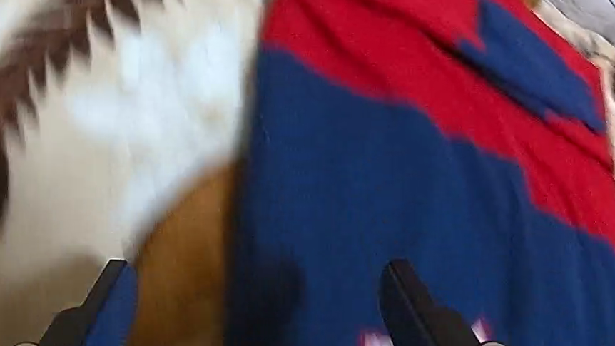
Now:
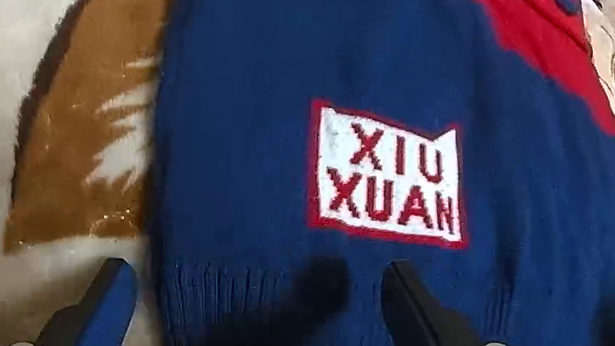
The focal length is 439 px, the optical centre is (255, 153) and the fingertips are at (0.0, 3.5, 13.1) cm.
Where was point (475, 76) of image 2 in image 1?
[512, 259]
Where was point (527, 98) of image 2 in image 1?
[556, 262]
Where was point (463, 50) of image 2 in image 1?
[501, 228]
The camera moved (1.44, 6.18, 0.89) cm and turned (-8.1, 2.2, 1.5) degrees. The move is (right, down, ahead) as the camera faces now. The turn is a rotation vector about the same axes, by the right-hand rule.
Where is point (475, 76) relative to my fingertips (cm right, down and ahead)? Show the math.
In image 1: (512, 259)
Lens distortion: too large to triangulate
Estimated depth ≈ 19.2 cm
Right of the camera ≈ 10.7 cm
Down from the camera ≈ -3.7 cm
Offset = (right, down, depth) − fingertips = (10.7, -3.7, 19.2) − (0.0, 3.5, 13.1) = (10.7, -7.2, 6.1) cm
Would the fingertips close on that exact spot? no
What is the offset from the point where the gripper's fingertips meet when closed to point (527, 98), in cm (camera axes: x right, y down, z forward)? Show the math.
In image 1: (556, 262)
Lens distortion: too large to triangulate
Estimated depth ≈ 20.5 cm
Right of the camera ≈ 14.8 cm
Down from the camera ≈ -3.0 cm
Offset = (right, down, depth) − fingertips = (14.8, -3.0, 20.5) − (0.0, 3.5, 13.1) = (14.8, -6.5, 7.4) cm
Would the fingertips close on that exact spot? no
